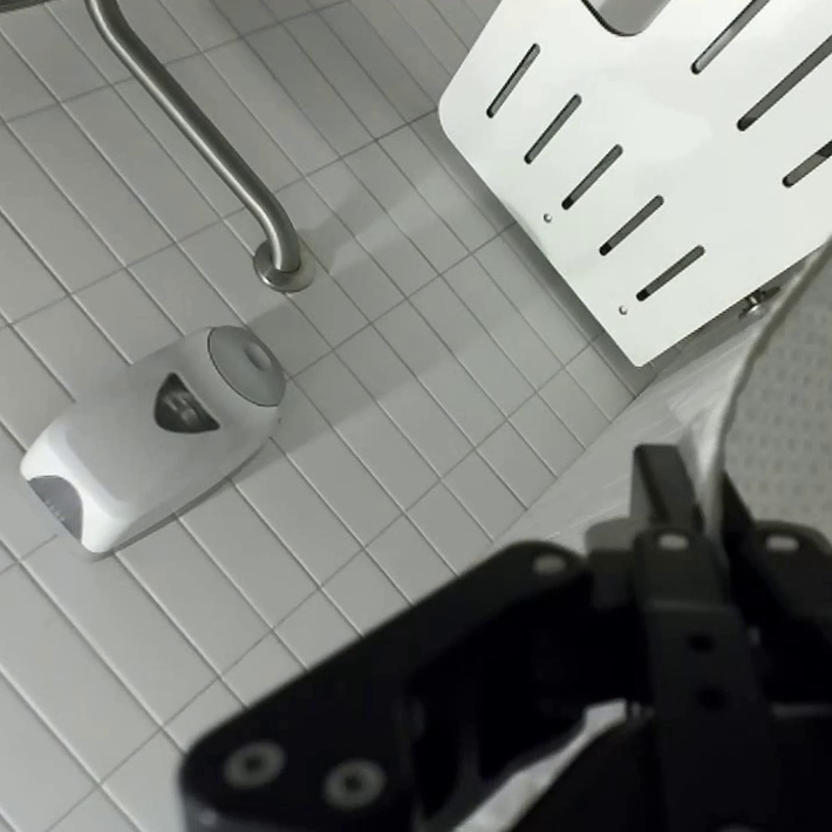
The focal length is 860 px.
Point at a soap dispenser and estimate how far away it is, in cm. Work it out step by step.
Location: (155, 437)
Endpoints: (48, 510), (275, 359)
Size in the image = √((275 − 48)² + (510 − 359)²) = 273 px
Physical size ≈ 27.8 cm
Distance = focal length × physical size ÷ size in the image = 860 × 27.8 ÷ 273 = 87.6 cm
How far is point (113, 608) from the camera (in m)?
0.901
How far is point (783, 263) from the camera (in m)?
1.131
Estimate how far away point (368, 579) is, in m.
1.054
